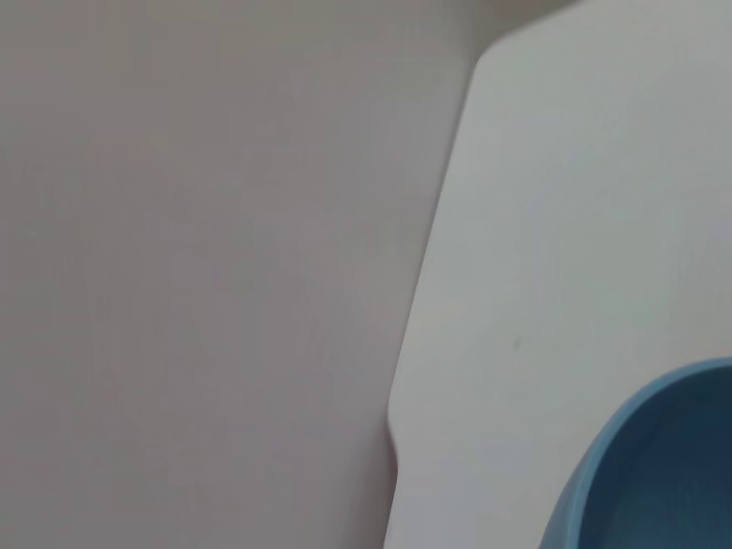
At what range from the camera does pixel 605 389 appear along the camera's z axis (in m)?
0.388

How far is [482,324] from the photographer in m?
0.476

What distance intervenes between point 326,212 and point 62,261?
189 millimetres

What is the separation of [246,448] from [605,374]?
0.679 ft

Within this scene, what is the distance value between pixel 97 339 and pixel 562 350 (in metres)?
0.262

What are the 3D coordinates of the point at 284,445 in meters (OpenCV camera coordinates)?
(-0.044, 0.101, 0.419)

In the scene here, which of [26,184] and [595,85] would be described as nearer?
[26,184]

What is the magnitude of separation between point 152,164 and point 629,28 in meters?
0.392

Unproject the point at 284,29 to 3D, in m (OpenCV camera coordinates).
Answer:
(-0.048, -0.162, 0.457)

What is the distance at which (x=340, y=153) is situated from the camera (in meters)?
0.491

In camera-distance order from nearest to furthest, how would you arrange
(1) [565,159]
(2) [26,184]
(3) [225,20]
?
(2) [26,184] < (3) [225,20] < (1) [565,159]

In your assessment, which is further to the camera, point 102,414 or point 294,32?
point 294,32

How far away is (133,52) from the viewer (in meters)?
0.367

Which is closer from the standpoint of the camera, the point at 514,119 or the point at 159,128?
the point at 159,128

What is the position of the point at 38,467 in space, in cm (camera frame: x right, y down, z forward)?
(-14.2, 8.4, 31.2)

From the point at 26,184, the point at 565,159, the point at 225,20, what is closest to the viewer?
the point at 26,184

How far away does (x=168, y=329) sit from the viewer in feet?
1.215

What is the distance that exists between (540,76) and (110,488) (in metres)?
0.461

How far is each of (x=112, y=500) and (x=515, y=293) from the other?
0.278 m

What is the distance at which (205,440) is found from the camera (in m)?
0.379

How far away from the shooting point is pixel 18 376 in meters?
0.311

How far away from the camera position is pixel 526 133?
0.559 meters

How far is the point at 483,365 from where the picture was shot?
0.455 meters
